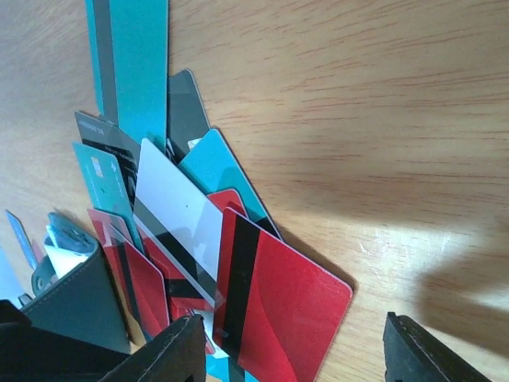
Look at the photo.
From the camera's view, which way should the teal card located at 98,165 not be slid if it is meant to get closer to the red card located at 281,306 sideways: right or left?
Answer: Left.
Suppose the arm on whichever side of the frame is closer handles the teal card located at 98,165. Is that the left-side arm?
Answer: Yes.
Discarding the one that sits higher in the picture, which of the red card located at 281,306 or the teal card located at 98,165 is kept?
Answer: The red card.
